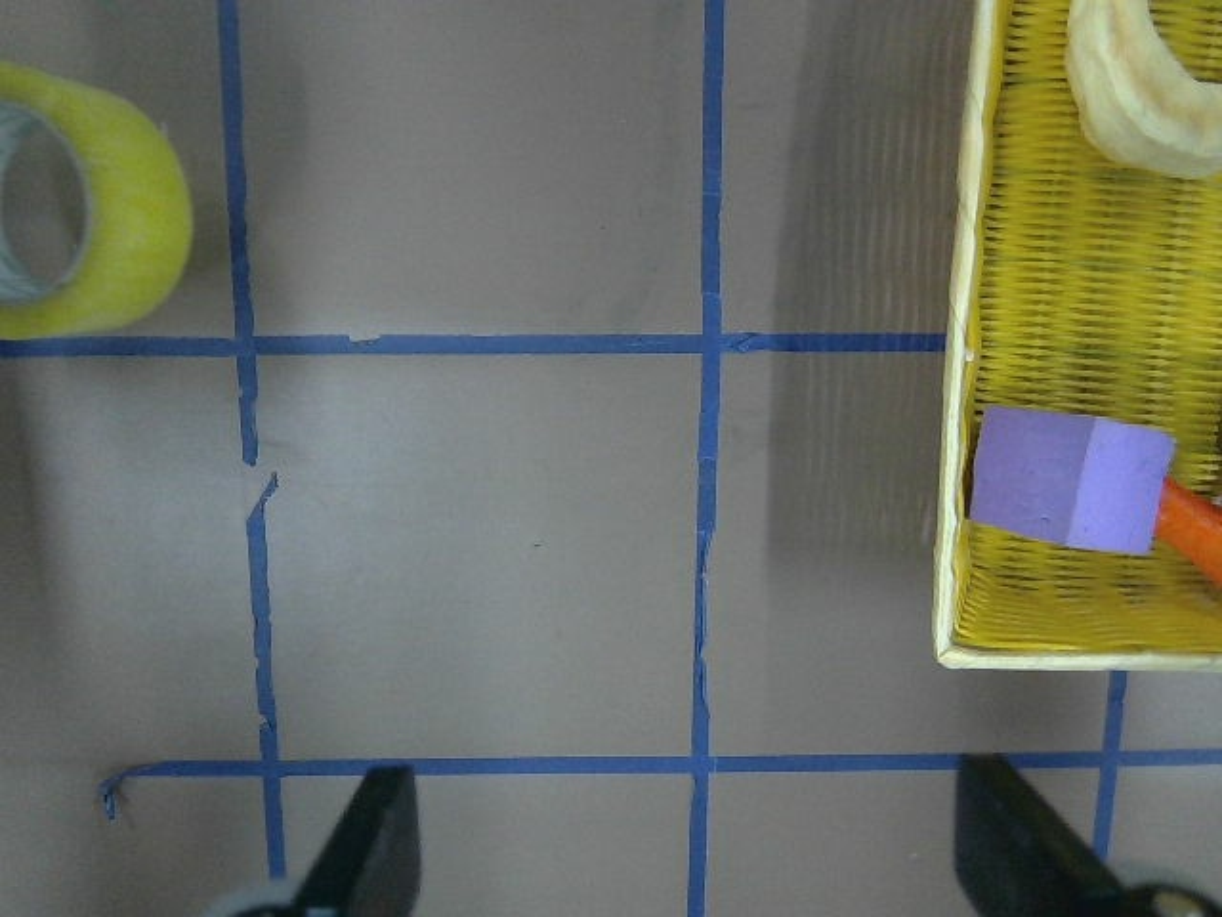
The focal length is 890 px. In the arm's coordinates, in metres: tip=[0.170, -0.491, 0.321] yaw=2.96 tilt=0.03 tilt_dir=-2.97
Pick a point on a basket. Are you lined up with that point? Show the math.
Basket: pixel (1089, 258)
Spot straight below the gripper: (627, 513)
Error right in the image ≈ 0.239 m
Error up in the image ≈ 0.128 m
Image right, in the arm's axes = (cos(yaw), sin(yaw)) = (cos(2.96), sin(2.96)) = (-0.984, 0.181)
Image up, in the arm's axes = (-sin(yaw), cos(yaw)) = (-0.181, -0.984)
Move = error right × image right + error up × image up = 0.239 × (-0.984, 0.181) + 0.128 × (-0.181, -0.984) = (-0.258, -0.083) m
Goal = tip + move = (0.170, -0.491) + (-0.258, -0.083) = (-0.088, -0.574) m
Length of the move = √((-0.258)² + (-0.083)²) = 0.271 m
Lined up (within 0.02 m)? 0.271 ≥ 0.02, so no
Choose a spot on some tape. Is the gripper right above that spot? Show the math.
Tape: pixel (128, 262)
Spot straight below the gripper: (627, 513)
Error right in the image ≈ -0.212 m
Error up in the image ≈ 0.126 m
Image right, in the arm's axes = (cos(yaw), sin(yaw)) = (cos(2.96), sin(2.96)) = (-0.984, 0.181)
Image up, in the arm's axes = (-sin(yaw), cos(yaw)) = (-0.181, -0.984)
Move = error right × image right + error up × image up = -0.212 × (-0.984, 0.181) + 0.126 × (-0.181, -0.984) = (0.186, -0.162) m
Goal = tip + move = (0.170, -0.491) + (0.186, -0.162) = (0.356, -0.653) m
Length of the move = √(0.186² + (-0.162)²) = 0.247 m
Lined up (within 0.02 m)? 0.247 ≥ 0.02, so no
